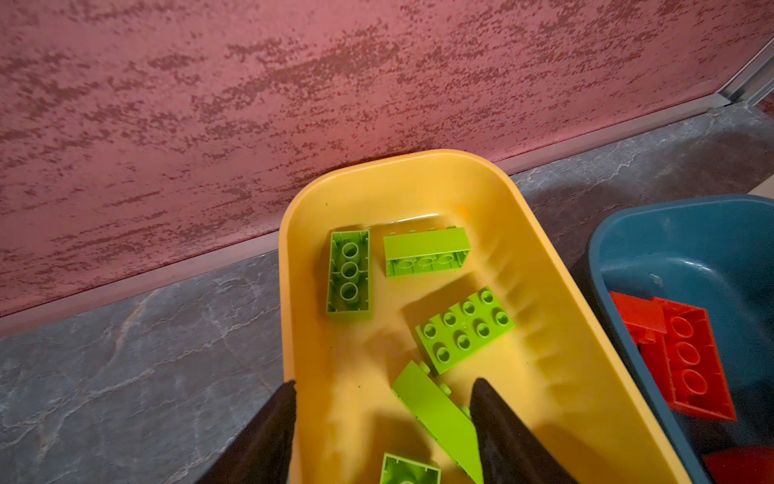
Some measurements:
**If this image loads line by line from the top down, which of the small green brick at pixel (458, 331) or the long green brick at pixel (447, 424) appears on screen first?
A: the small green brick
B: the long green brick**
A: the small green brick

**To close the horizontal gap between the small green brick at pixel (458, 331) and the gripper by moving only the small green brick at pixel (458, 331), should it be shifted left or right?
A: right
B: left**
B: left

